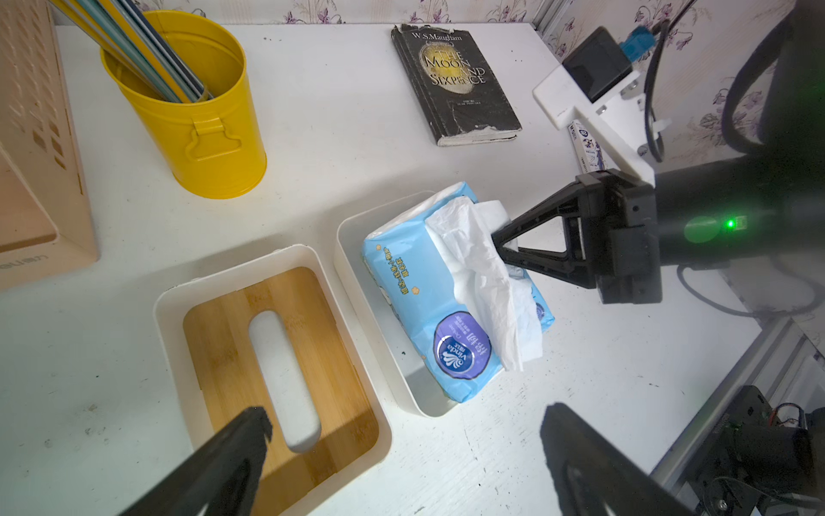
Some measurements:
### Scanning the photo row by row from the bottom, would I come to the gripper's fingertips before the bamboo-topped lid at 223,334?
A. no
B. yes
B.

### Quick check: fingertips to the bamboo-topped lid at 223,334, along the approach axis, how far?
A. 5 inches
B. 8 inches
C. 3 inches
A.

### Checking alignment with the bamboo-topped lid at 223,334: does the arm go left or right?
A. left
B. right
A.

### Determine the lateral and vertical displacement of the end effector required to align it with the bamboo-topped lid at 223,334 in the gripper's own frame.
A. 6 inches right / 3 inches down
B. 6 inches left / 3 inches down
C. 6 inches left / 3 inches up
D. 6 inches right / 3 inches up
B.

